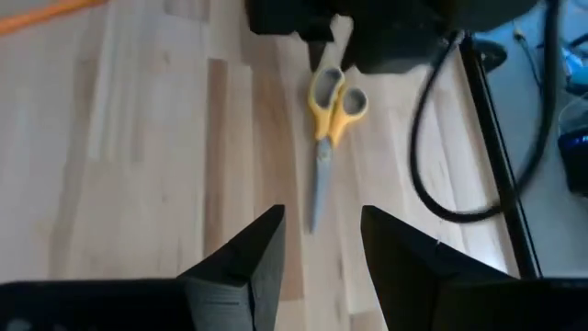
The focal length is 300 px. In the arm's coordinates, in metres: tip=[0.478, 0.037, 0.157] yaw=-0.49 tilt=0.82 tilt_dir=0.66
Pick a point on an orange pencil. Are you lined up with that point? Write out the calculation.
Orange pencil: at (13, 23)
Going straight down, the gripper lands at: (233, 254)
Gap right in the picture: about -0.185 m
Gap up in the picture: about 0.161 m
Picture right, in the arm's axes = (cos(yaw), sin(yaw)) = (cos(-0.49), sin(-0.49)) = (0.882, -0.471)
Picture up, in the arm's axes = (-sin(yaw), cos(yaw)) = (0.471, 0.882)
Move = gap right * picture right + gap up * picture up = -0.185 * (0.882, -0.471) + 0.161 * (0.471, 0.882) = (-0.087, 0.229) m
Goal = tip + move = (0.478, 0.037) + (-0.087, 0.229) = (0.391, 0.266) m
Distance to move = sqrt((-0.087)^2 + 0.229^2) = 0.245 m
Lined up (within 0.02 m)? 0.245 >= 0.02, so no
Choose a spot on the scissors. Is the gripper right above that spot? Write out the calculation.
Scissors: at (337, 101)
Going straight down, the gripper lands at: (233, 254)
Gap right in the picture: about 0.104 m
Gap up in the picture: about 0.172 m
Picture right, in the arm's axes = (cos(yaw), sin(yaw)) = (cos(-0.49), sin(-0.49)) = (0.882, -0.471)
Picture up, in the arm's axes = (-sin(yaw), cos(yaw)) = (0.471, 0.882)
Move = gap right * picture right + gap up * picture up = 0.104 * (0.882, -0.471) + 0.172 * (0.471, 0.882) = (0.173, 0.103) m
Goal = tip + move = (0.478, 0.037) + (0.173, 0.103) = (0.651, 0.140) m
Distance to move = sqrt(0.173^2 + 0.103^2) = 0.201 m
Lined up (within 0.02 m)? 0.201 >= 0.02, so no
